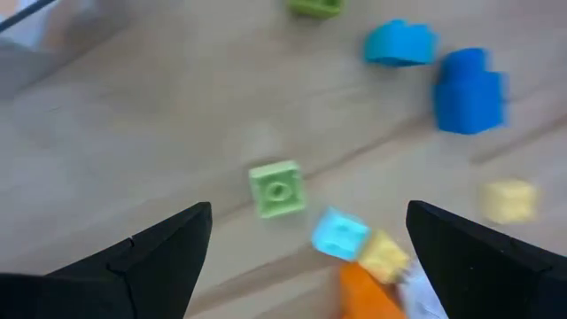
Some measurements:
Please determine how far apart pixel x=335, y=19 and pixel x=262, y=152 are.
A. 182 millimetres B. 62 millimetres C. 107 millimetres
C
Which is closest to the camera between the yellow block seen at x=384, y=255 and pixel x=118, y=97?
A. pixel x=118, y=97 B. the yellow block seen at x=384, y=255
A
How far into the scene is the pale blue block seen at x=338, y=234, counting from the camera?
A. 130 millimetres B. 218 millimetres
B
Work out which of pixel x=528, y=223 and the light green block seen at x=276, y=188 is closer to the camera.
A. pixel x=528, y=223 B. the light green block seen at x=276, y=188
B
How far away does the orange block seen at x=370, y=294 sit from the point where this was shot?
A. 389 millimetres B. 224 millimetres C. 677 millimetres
B
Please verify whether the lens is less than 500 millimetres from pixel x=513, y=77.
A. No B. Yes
B
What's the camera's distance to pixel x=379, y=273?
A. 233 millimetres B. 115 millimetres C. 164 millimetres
A
